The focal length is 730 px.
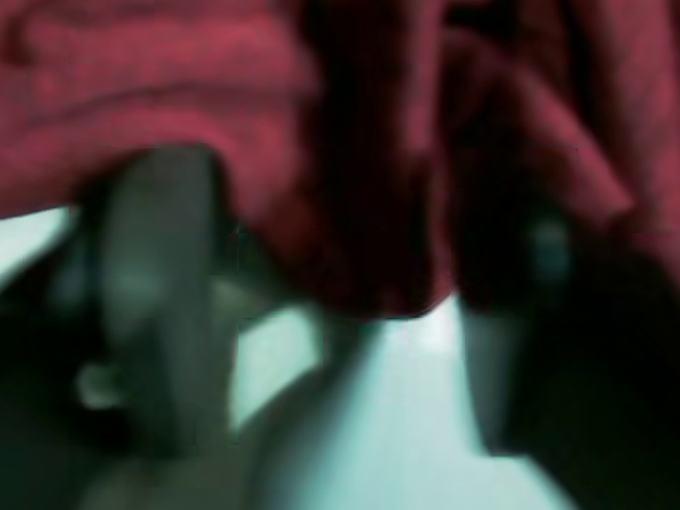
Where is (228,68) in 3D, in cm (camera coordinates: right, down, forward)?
(-1.5, -2.5, 9.5)

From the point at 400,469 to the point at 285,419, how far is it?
22 millimetres

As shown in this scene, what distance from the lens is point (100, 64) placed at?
0.091m

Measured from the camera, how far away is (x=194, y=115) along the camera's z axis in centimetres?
9.4

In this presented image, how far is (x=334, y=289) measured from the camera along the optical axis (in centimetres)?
10.4

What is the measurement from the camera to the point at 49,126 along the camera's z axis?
9.0 cm

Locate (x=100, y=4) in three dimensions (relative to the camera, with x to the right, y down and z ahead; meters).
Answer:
(-0.031, -0.032, 0.091)

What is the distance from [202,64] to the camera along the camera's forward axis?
9.4 centimetres

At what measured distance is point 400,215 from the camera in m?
0.096

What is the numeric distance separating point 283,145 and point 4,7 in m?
0.040

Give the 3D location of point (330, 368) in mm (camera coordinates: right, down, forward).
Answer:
(-2, 18, 115)

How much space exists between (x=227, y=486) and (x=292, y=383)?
1.9 centimetres

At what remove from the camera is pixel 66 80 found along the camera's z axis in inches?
3.56

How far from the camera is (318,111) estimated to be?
0.328 feet

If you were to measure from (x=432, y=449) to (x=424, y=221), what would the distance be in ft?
0.149

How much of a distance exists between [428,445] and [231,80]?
6.8cm

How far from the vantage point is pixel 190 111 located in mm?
94
